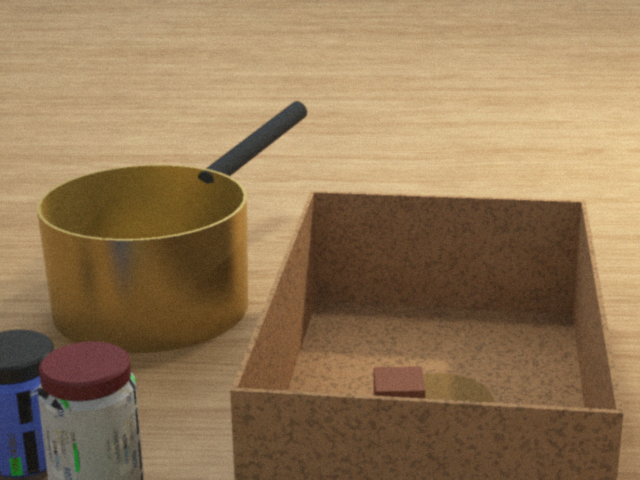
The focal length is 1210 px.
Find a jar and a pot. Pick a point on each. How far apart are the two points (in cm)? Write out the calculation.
Jar: pixel (90, 413), depth: about 83.0 cm
Pot: pixel (156, 272), depth: about 108.4 cm
Difference across the image: about 9.1 cm
Depth difference = 108.4 - 83.0 = 25.4 cm
Total distance = sqrt(difference across the image^2 + depth difference^2) = sqrt(9.1^2 + 25.4^2) = 27.0 cm
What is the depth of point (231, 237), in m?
1.124
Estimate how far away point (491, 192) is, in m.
1.483
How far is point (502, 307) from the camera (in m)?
1.178
